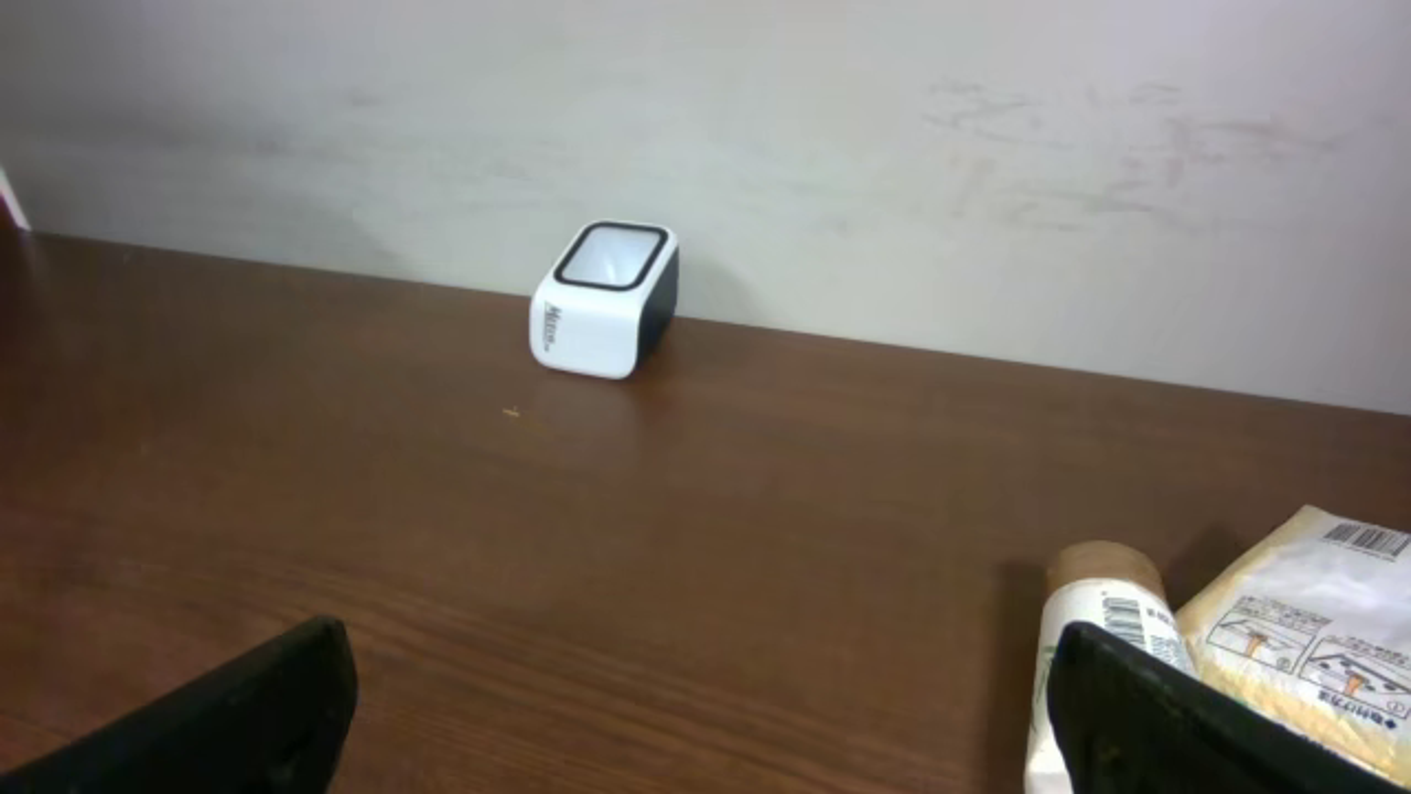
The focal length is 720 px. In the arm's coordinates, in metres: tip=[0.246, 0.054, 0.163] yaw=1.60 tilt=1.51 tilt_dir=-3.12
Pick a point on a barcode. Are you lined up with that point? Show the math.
Barcode: pixel (1383, 541)
Where the gripper would land if lowered straight down: below the image
Gap right in the image ≈ 0.292 m
Gap up in the image ≈ 0.171 m
Image right, in the arm's axes = (cos(yaw), sin(yaw)) = (cos(1.60), sin(1.60)) = (-0.029, 1.000)
Image up, in the arm's axes = (-sin(yaw), cos(yaw)) = (-1.000, -0.029)
Move = gap right × image right + gap up × image up = 0.292 × (-0.029, 1.000) + 0.171 × (-1.000, -0.029) = (-0.179, 0.287) m
Goal = tip + move = (0.246, 0.054) + (-0.179, 0.287) = (0.067, 0.341) m
Distance to move = √((-0.179)² + 0.287²) = 0.338 m
Lined up (within 0.02 m)? 0.338 ≥ 0.02, so no
